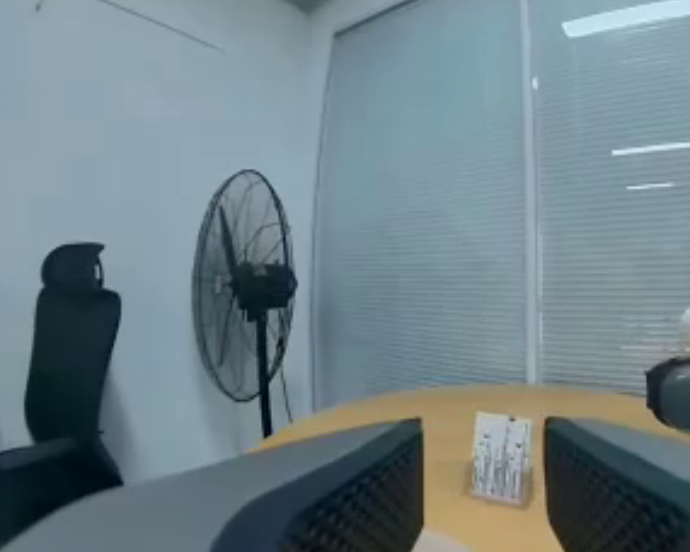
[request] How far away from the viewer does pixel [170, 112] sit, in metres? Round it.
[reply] Approximately 1.65 metres.
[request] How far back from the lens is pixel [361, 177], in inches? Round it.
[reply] It's about 65 inches away.
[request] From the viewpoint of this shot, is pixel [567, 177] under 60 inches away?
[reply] Yep.
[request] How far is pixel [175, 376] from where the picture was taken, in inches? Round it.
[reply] About 68 inches from the camera.
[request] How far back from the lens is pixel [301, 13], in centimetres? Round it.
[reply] Pixel [301, 13] sits about 205 centimetres away.
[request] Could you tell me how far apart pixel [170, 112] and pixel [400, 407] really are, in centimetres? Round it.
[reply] That's roughly 159 centimetres.
